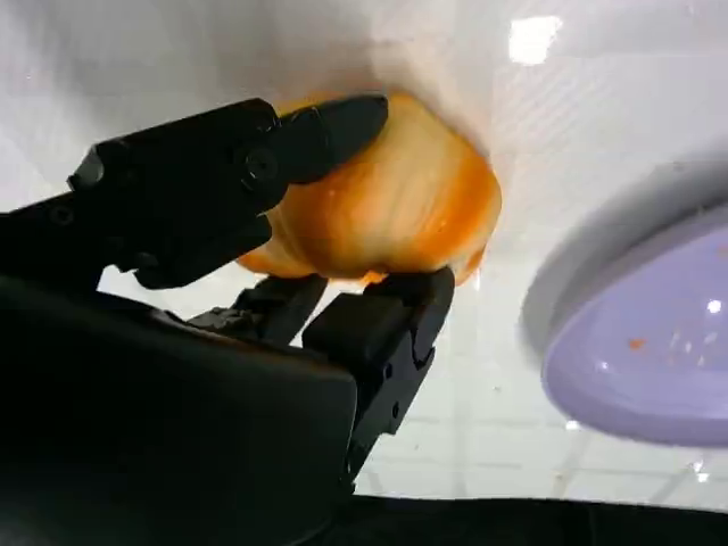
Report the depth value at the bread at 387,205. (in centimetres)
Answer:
13.3 centimetres
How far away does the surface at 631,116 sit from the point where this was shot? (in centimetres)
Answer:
14.2 centimetres
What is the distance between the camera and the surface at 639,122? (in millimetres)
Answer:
143 millimetres
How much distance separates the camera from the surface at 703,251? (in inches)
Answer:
6.7 inches
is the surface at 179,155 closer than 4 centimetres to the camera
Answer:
no
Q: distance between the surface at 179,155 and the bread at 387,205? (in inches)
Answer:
2.6 inches
